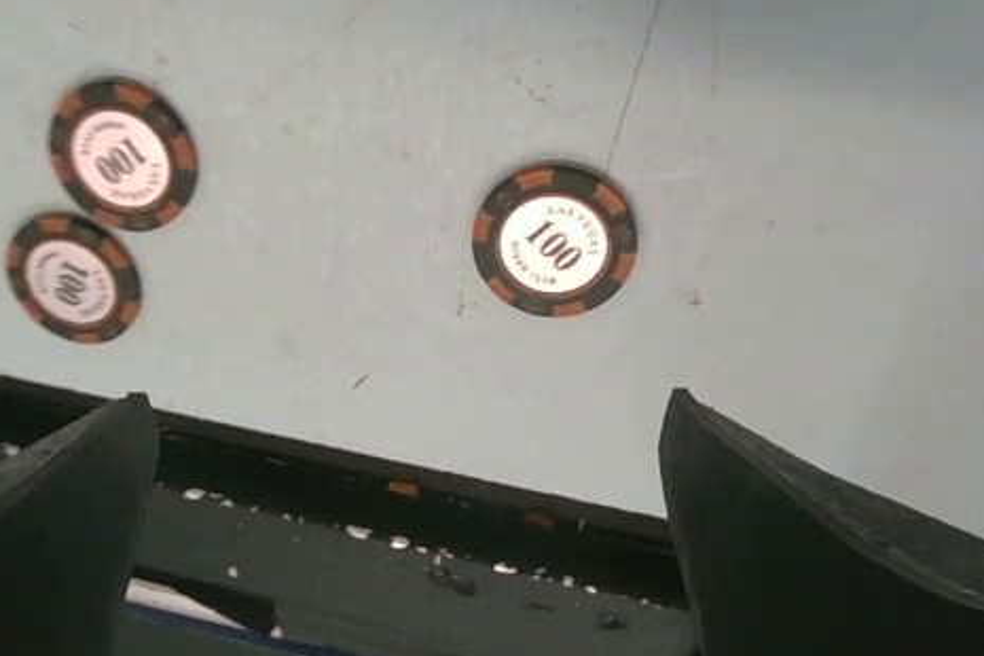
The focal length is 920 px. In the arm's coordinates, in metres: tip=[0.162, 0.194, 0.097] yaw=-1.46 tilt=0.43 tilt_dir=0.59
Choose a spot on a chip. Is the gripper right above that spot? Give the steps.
Chip: at (553, 221)
Spot straight below the gripper: (481, 219)
Gap right in the picture ≈ 0.017 m
Gap up in the picture ≈ 0.001 m
Picture right, in the arm's axes = (cos(yaw), sin(yaw)) = (cos(-1.46), sin(-1.46)) = (0.111, -0.994)
Picture up, in the arm's axes = (-sin(yaw), cos(yaw)) = (0.994, 0.111)
Move = gap right × picture right + gap up × picture up = 0.017 × (0.111, -0.994) + 0.001 × (0.994, 0.111) = (0.003, -0.017) m
Goal = tip + move = (0.162, 0.194) + (0.003, -0.017) = (0.165, 0.177) m
Length of the move = √(0.003² + (-0.017)²) = 0.017 m
Lined up (within 0.02 m)? 0.017 < 0.02, so yes
